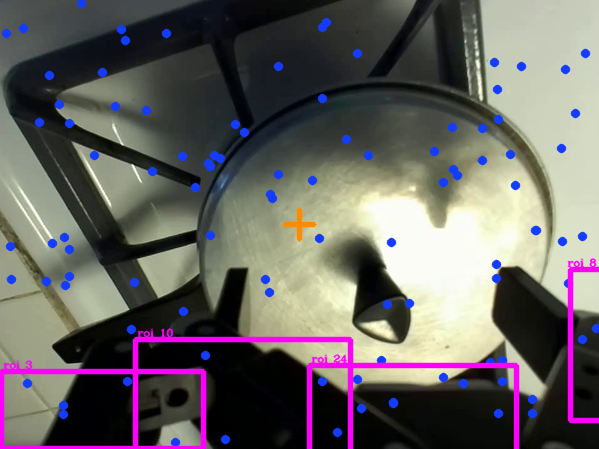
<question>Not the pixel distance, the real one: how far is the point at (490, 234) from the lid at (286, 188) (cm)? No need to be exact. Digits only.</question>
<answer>9</answer>
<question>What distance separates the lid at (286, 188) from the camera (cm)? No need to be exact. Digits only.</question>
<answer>19</answer>
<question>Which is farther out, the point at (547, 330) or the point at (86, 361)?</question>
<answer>point at (547, 330)</answer>
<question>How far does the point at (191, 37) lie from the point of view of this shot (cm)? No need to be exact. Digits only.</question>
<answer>24</answer>
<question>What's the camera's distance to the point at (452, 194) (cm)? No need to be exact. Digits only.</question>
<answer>19</answer>
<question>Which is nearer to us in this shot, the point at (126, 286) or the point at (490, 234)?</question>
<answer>point at (490, 234)</answer>
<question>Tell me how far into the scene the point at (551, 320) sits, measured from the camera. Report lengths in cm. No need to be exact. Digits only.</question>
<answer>13</answer>
